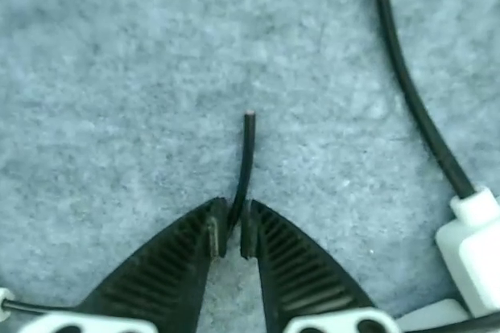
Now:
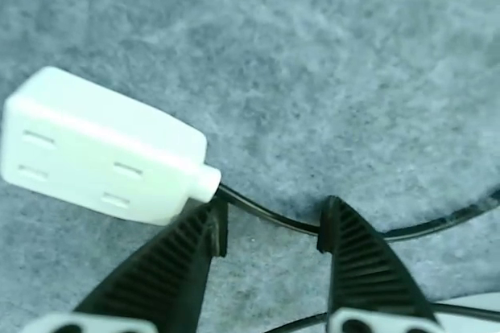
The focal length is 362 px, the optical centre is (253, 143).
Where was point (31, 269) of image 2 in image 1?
out of view
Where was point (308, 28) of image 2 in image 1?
[90, 134]
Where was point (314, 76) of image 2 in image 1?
[117, 168]
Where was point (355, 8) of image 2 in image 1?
[116, 107]
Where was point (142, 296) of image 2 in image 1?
on the gripper
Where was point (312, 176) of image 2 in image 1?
hidden
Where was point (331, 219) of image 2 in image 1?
on the gripper
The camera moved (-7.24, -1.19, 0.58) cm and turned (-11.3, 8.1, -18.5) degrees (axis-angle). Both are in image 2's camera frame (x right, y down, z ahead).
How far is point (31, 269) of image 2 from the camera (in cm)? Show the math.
In image 1: out of view, so can't triangulate
Depth ≈ 14.3 cm
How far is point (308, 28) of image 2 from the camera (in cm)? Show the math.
In image 1: (90, 134)
Lens distortion: small
Corrected for the turn = (90, 134) rotated by (11.3, -8.1, 18.5) degrees = (41, -9)
Shift in x = 41 - 308 = -267 px
Pixels from centre = 41 - 253 = -212 px
Depth = (focal length × move right - pixels from centre × move ahead) / shift = (362 × (-7.24) - (-212) × 0.58) / (-267) = (-2620.88 - (-122.96)) / (-267) = -2497.92 / (-267) = 9.4 cm
